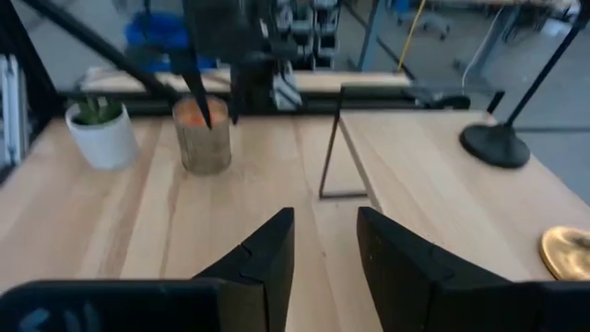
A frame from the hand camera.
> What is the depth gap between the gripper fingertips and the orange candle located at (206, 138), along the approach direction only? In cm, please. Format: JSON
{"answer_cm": 30.3}
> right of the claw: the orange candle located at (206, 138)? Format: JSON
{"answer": false}
